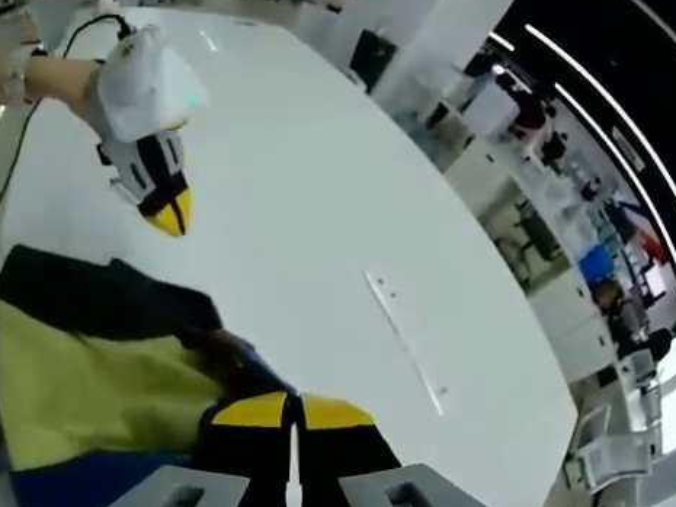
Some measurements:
What distance is the point at 320,12 from the camera at?

1746 mm

Estimate the camera's range to the point at 463,362.

547 mm

whether the point at 284,21 is farther from the viewer than the point at 189,131
(Y/N)

Y

How far off is the point at 463,362 from the point at 189,131?

720 mm

Find the distance between the point at 218,6 and the camera.

3973 mm

At what distance from the camera does the point at 442,330 appear?

568 mm

What's the depth to the point at 48,128?

363 mm

